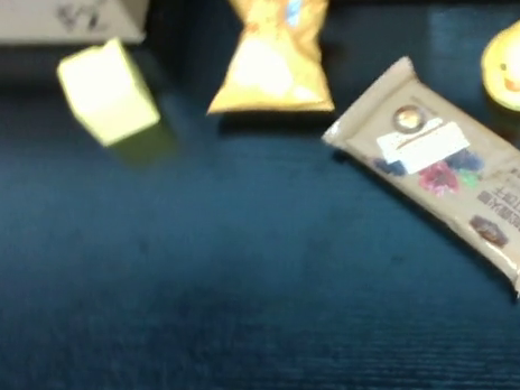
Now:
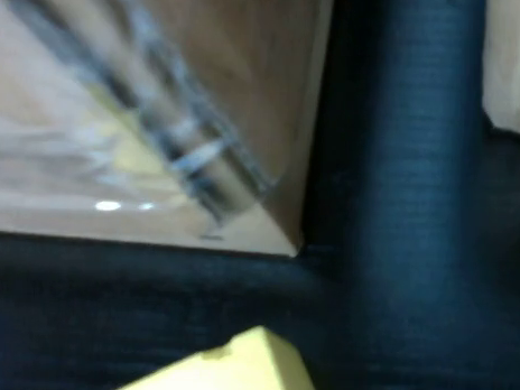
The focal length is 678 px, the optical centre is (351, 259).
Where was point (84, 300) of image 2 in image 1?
[40, 64]
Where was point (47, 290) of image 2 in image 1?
[24, 61]
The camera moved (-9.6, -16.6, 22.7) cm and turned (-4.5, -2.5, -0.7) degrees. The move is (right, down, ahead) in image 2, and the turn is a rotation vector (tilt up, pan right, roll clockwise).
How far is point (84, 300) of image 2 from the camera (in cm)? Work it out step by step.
Same point in image 1: (40, 64)
Lens distortion: small
Corrected for the turn = (40, 64) rotated by (4.5, 2.5, 0.7) degrees = (70, 6)
Shift in y = 6 − 300 = -294 px
Pixels from centre = 6 − 259 = -253 px
Depth = (focal length × move down − pixels from centre × move ahead) / shift = (678 × (-16.6) − (-253) × 22.7) / (-294) = (-11254.8 − (-5743.1)) / (-294) = -5511.7 / (-294) = 18.7 cm
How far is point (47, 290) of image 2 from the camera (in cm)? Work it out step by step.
Same point in image 1: (24, 61)
Lens distortion: small
Corrected for the turn = (24, 61) rotated by (4.5, 2.5, 0.7) degrees = (54, 2)
Shift in y = 2 − 290 = -288 px
Pixels from centre = 2 − 259 = -257 px
Depth = (focal length × move down − pixels from centre × move ahead) / shift = (678 × (-16.6) − (-257) × 22.7) / (-288) = (-11254.8 − (-5833.9)) / (-288) = -5420.9 / (-288) = 18.8 cm
